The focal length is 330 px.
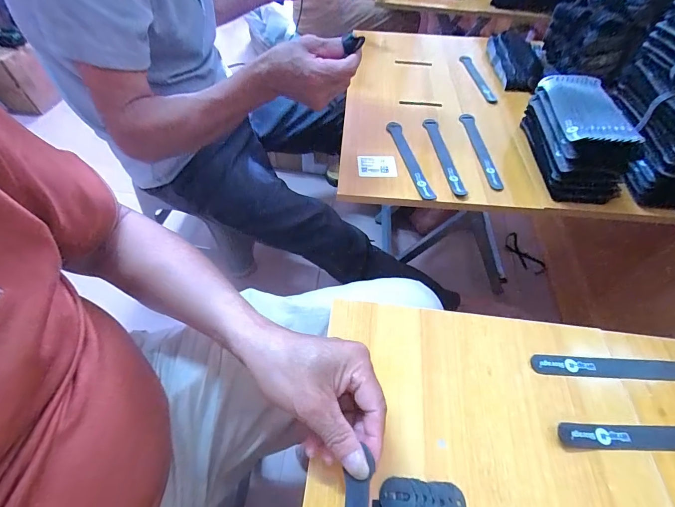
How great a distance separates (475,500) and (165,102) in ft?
1.881

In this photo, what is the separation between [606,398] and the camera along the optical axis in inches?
12.66

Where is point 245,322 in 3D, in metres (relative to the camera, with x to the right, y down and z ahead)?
(-0.076, 0.057, 0.275)

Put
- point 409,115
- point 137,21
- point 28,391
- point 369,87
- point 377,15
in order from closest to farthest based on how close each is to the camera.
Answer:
point 28,391
point 137,21
point 409,115
point 369,87
point 377,15

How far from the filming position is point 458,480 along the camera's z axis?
277 millimetres

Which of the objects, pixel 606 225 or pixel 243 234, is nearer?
pixel 243 234

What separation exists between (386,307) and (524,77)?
2.034 ft

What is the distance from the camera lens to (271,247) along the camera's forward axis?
0.768m

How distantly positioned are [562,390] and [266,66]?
490mm

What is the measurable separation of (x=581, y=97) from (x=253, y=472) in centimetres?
88.6

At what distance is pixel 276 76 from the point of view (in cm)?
42.5

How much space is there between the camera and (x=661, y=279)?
2.844 ft

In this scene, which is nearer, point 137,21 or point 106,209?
point 106,209

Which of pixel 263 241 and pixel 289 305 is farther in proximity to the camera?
pixel 263 241

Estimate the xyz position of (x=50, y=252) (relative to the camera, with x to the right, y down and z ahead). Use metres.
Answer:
(-0.193, -0.001, 0.224)

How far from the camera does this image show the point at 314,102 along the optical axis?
0.468 meters

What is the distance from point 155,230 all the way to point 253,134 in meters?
0.472

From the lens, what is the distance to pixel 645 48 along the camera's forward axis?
1.657 feet

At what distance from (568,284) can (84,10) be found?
121.8cm

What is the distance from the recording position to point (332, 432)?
243 mm

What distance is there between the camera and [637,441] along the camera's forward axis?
0.986ft

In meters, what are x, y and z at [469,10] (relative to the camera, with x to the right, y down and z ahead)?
(0.393, -0.719, 0.989)

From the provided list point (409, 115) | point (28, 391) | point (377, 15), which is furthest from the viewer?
point (377, 15)
